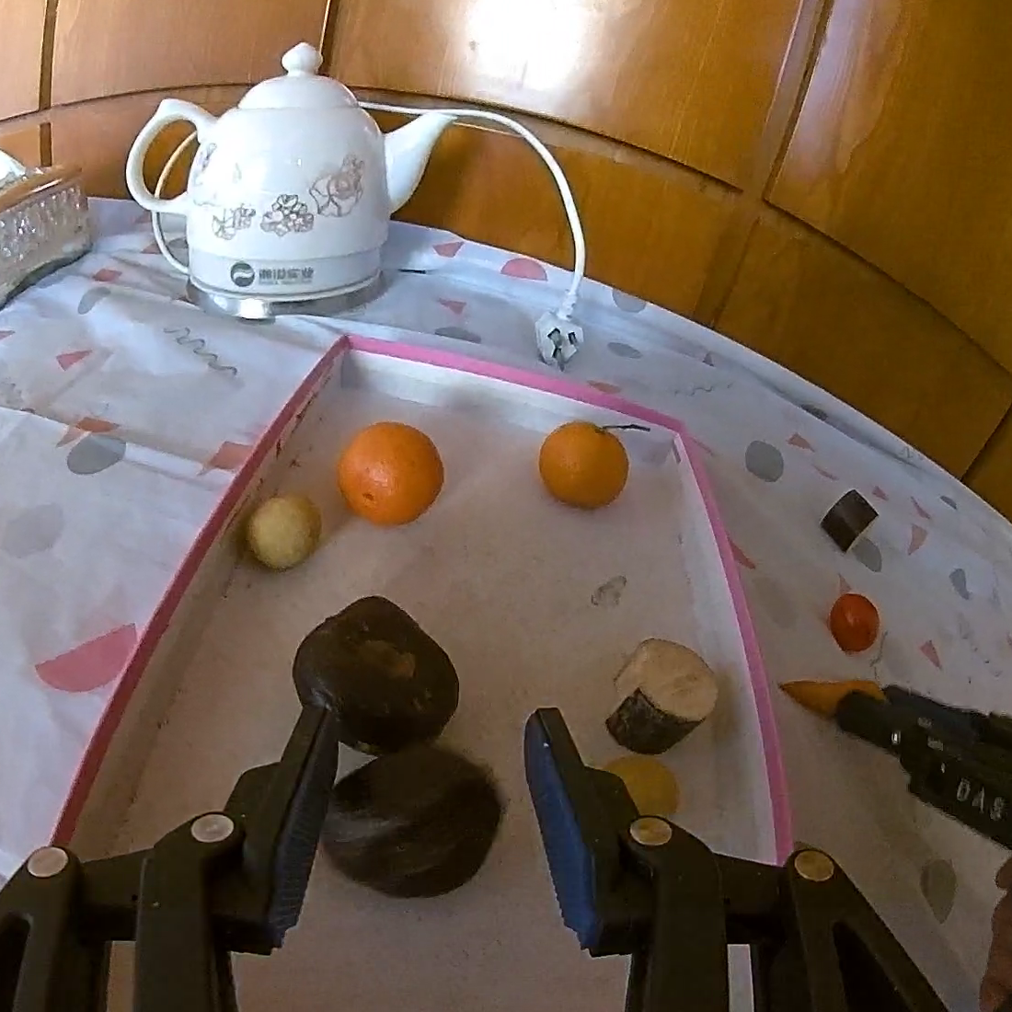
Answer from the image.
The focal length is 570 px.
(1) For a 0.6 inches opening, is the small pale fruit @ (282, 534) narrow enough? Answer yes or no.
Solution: no
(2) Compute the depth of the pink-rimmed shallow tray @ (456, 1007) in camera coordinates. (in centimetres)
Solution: approximately 11.2 centimetres
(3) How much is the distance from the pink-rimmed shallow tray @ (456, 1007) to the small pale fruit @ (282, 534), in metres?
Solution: approximately 0.153 metres
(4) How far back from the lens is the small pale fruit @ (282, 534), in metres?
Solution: approximately 0.184 metres
